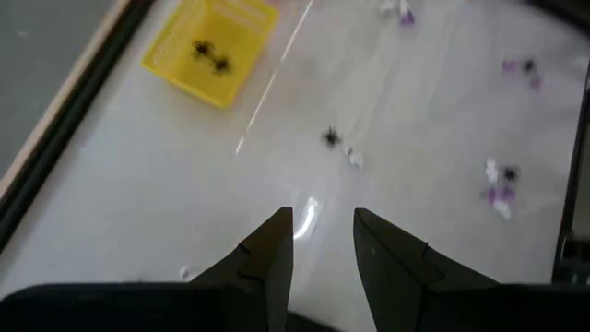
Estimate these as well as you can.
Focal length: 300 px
Checking: how far is the surface at (508,112) from my camera right now in millimetres? A rough figure will do.

502 mm

How far off is the surface at (395,45) from whoever took this picture in millimetres? A rough figure will do.

482 mm

Measure how far the surface at (235,220) and the surface at (395,45) are from each other. (in millimetres) A rough figure will do.

370 mm

Find the distance between the surface at (526,126) and the camera. (in millimetres) A rough figure will do.

505 mm

